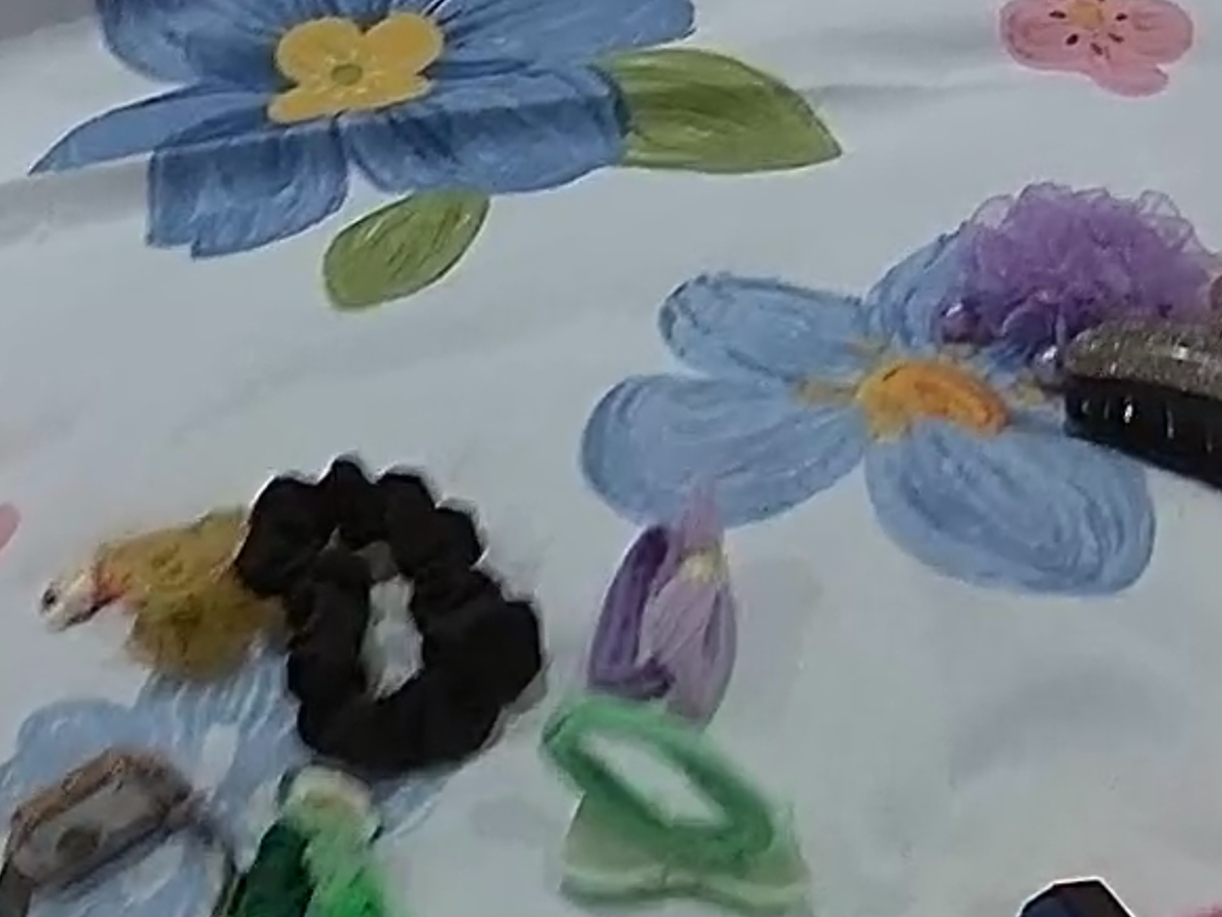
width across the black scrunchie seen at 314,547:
1.8 in
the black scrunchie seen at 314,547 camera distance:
12.0 in
